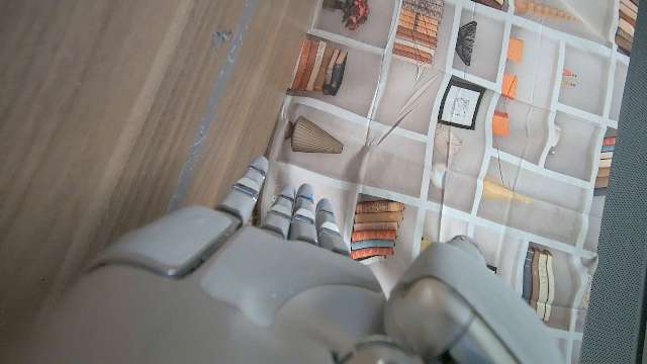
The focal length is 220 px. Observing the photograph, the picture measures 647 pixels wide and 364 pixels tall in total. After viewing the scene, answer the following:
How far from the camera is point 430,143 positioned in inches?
21.36

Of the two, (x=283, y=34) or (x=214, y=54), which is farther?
(x=283, y=34)

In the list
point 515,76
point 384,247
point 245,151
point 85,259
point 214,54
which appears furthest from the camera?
point 515,76

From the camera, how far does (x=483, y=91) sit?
568mm

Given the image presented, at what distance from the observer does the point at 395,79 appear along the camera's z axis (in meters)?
0.544

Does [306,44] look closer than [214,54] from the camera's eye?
No

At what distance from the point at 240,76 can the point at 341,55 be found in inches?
13.79

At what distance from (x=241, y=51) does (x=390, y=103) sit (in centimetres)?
38.6

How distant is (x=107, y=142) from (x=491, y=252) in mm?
695

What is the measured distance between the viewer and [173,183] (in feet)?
0.691

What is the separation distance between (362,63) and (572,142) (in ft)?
1.899

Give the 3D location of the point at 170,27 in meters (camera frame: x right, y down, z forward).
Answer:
(-0.108, -0.102, 0.154)

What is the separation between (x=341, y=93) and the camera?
0.524 metres

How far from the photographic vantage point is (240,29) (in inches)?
9.48

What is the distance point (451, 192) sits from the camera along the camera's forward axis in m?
0.522

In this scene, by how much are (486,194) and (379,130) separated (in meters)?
0.296

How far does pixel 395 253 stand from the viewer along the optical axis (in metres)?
0.511

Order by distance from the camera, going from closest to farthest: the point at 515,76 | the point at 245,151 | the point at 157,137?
the point at 157,137
the point at 245,151
the point at 515,76

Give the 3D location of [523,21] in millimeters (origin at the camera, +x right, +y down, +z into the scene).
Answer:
(515, -409, 593)

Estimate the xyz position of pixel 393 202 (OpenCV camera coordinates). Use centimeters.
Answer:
(14.9, 2.7, 50.9)

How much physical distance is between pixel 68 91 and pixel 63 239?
76mm

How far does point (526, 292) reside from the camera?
0.552 meters

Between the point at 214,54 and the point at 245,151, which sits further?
the point at 245,151
